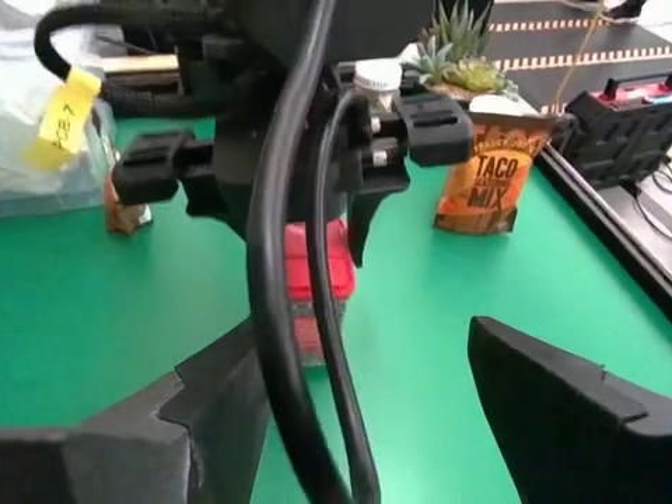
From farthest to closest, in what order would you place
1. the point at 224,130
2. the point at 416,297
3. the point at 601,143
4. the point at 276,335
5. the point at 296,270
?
the point at 601,143 → the point at 416,297 → the point at 296,270 → the point at 224,130 → the point at 276,335

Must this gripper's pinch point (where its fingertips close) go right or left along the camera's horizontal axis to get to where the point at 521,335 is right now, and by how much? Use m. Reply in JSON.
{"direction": "right", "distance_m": 0.028}

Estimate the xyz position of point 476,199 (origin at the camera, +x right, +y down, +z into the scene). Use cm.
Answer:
(12.7, -4.7, 41.4)

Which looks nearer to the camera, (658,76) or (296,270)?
(296,270)

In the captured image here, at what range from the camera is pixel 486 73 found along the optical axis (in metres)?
0.523

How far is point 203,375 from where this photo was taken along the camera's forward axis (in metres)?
0.073

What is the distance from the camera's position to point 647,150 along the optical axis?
1.949 meters

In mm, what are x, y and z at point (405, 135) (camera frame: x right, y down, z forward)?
(36, -62, 241)

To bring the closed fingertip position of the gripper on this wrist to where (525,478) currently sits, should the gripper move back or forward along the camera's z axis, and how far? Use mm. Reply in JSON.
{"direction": "back", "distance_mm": 28}

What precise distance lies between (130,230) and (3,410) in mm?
174

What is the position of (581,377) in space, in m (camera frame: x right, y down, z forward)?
(0.039, 0.020, 0.072)

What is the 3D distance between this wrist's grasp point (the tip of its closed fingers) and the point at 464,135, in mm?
153

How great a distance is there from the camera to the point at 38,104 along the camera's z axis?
36.5 cm

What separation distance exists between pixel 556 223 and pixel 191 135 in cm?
37.5

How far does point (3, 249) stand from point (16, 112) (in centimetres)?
12.4

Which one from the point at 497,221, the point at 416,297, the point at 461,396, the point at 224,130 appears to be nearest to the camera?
the point at 224,130

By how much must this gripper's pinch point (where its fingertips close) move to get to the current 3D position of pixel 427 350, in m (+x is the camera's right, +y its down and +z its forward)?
(0.062, 0.058, 0.247)

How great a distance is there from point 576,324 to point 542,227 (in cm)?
11.7

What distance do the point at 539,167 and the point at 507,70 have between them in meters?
2.746

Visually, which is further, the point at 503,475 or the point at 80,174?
the point at 80,174

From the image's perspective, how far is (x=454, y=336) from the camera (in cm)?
36.6

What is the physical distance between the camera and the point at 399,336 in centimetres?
36.4

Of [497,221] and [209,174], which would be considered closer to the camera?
[209,174]

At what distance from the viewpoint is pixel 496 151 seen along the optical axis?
1.260 feet

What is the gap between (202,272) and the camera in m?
0.398

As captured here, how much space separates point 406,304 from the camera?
15.20 inches

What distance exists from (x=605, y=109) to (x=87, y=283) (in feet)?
6.141
